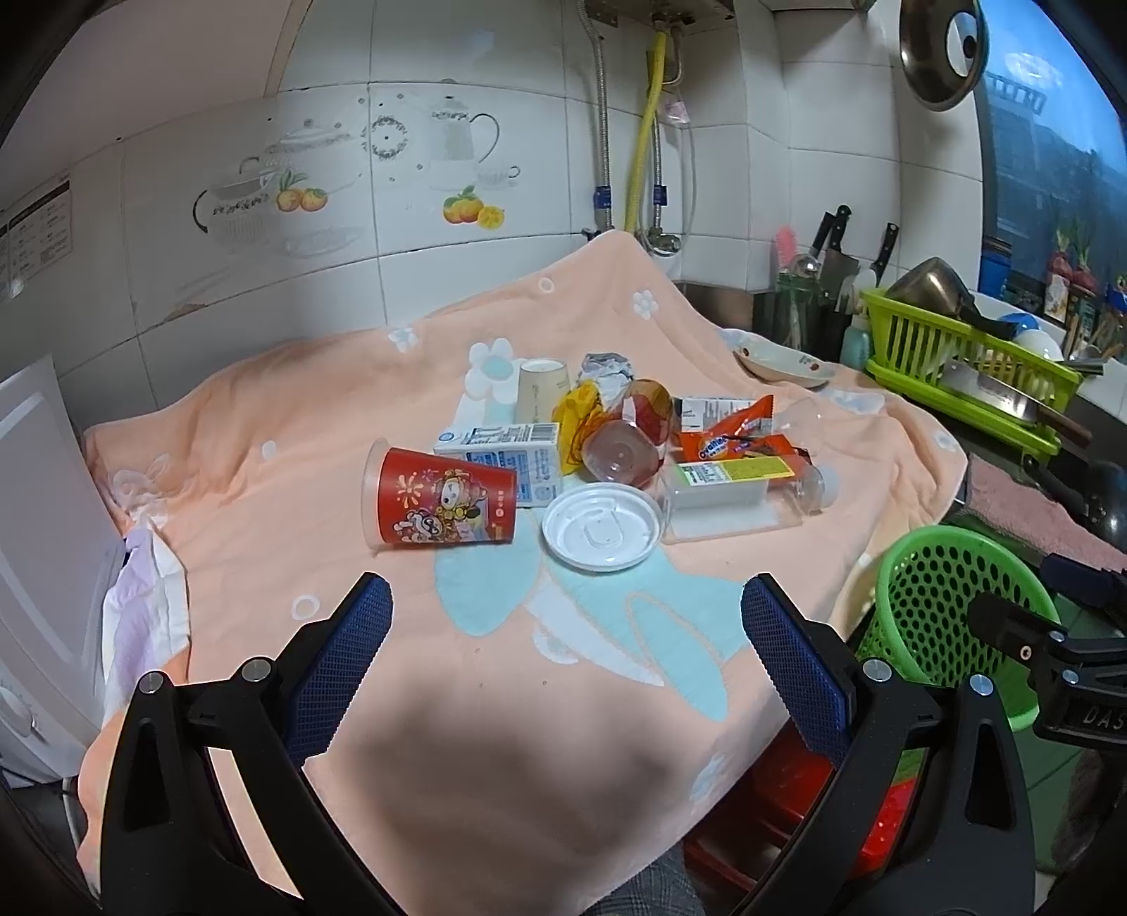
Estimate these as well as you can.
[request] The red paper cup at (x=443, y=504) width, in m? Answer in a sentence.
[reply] Edge to edge, the red paper cup at (x=443, y=504) spans 0.07 meters.
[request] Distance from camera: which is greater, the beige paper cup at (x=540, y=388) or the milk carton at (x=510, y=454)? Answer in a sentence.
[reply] In this photo, of the beige paper cup at (x=540, y=388) and the milk carton at (x=510, y=454), the more distant one is the beige paper cup.
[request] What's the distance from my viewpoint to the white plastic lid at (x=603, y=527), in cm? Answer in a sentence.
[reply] The white plastic lid at (x=603, y=527) appears at a camera distance of 36 centimeters.
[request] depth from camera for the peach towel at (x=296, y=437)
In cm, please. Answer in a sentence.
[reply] The camera is separated from the peach towel at (x=296, y=437) by 45 centimeters.
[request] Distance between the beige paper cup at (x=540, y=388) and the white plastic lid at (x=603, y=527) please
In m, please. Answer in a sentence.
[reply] The vector from the beige paper cup at (x=540, y=388) to the white plastic lid at (x=603, y=527) has a length of 0.18 meters.
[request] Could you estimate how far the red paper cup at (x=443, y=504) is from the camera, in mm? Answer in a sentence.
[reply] Looking through the camera, the red paper cup at (x=443, y=504) is about 309 millimeters away.
